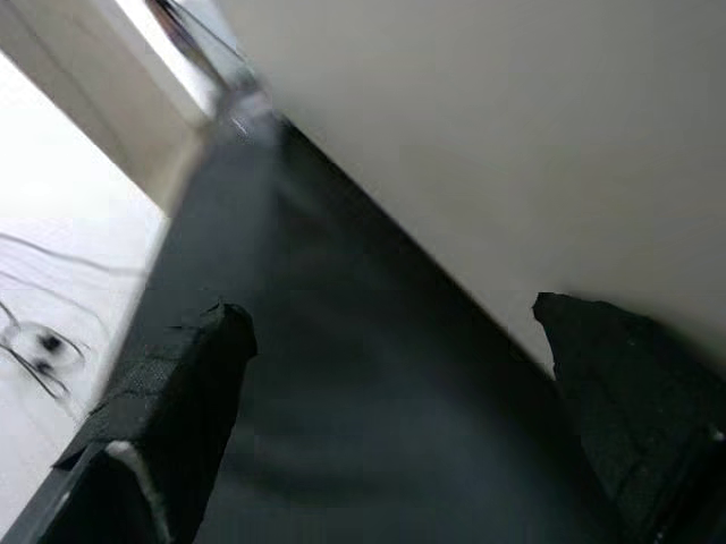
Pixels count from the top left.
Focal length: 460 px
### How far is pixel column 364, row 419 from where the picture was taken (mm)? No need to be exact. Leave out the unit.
196

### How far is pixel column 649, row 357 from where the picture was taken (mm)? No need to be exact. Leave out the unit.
66

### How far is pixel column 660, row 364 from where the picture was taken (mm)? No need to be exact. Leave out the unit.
64

